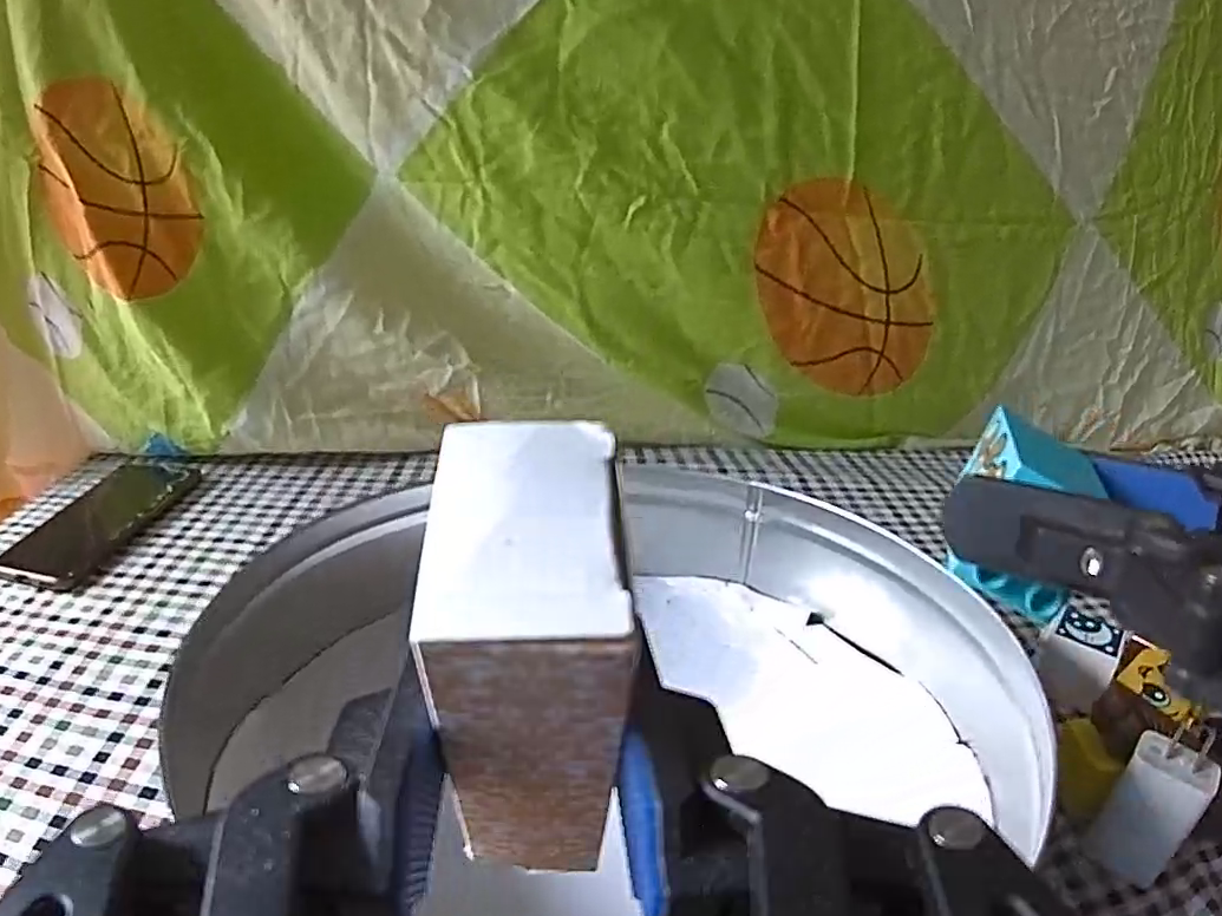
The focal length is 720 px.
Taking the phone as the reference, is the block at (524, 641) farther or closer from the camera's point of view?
closer

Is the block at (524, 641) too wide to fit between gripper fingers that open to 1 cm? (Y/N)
Y

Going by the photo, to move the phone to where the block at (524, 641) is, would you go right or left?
right

